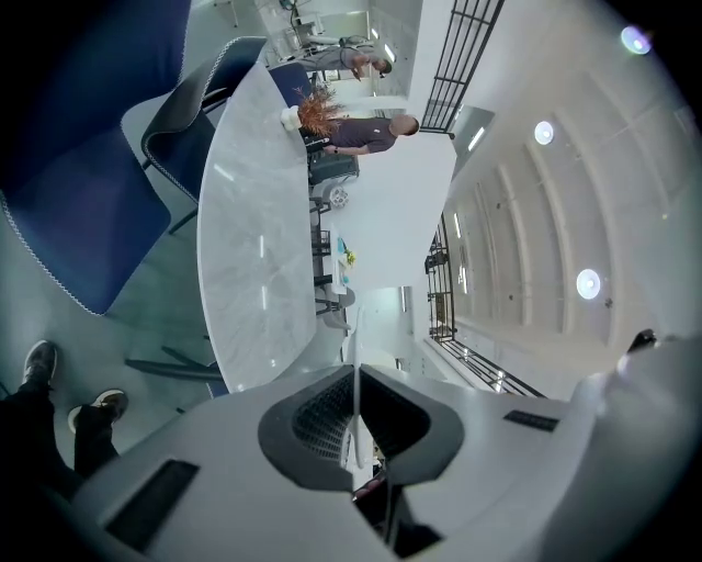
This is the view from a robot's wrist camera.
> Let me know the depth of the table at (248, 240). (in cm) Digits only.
38.3
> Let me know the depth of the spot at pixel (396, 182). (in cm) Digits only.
328.1
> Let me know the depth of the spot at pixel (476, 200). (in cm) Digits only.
551.9
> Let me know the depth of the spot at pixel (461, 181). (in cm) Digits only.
526.5
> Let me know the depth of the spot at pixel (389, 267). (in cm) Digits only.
338.7
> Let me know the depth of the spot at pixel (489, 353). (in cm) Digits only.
493.3
